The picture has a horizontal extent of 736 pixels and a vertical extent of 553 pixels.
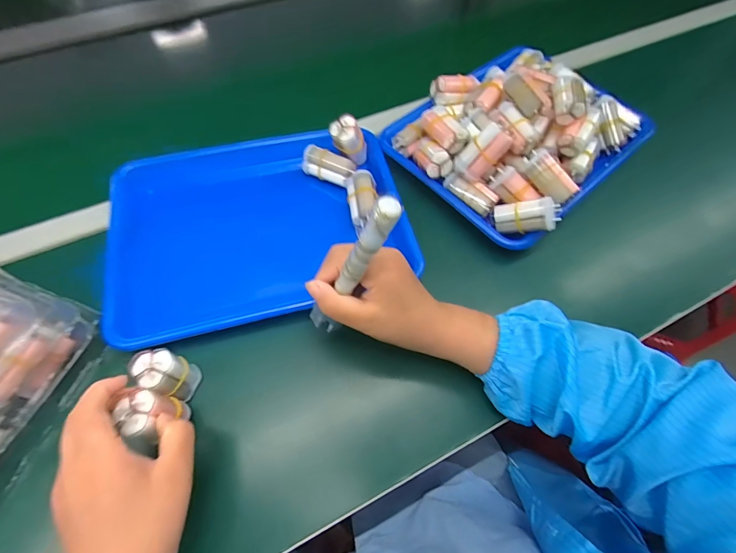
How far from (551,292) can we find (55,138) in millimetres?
2111

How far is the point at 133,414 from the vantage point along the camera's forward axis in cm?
28.8

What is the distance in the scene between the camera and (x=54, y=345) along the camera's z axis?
1.166ft

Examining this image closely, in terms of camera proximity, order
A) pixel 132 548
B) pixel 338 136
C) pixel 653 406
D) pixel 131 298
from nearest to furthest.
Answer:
pixel 132 548 < pixel 653 406 < pixel 131 298 < pixel 338 136

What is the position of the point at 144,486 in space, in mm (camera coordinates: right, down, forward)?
(-147, 138, 244)

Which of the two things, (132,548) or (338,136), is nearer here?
(132,548)

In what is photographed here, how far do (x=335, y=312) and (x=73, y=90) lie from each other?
72.09 inches

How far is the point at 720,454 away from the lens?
247 millimetres

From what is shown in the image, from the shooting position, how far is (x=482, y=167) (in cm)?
43.8

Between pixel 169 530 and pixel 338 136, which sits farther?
pixel 338 136

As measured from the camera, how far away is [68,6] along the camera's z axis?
1.072 m

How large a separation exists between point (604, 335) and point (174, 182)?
0.527 meters

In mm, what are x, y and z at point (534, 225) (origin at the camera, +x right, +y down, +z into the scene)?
(191, -58, 424)

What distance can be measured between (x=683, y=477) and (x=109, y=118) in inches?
81.19

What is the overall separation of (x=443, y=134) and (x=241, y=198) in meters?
0.285

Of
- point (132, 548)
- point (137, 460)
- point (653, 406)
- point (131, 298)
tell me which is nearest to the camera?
point (132, 548)

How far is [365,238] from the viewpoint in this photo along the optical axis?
0.833ft

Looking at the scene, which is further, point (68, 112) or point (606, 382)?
point (68, 112)

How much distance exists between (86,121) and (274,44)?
3.697 ft

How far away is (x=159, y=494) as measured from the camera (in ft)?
0.812

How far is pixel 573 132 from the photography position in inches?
18.57

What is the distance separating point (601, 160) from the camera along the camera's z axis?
1.662ft

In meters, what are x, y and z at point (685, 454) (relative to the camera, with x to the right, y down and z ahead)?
(0.224, 0.125, 0.261)
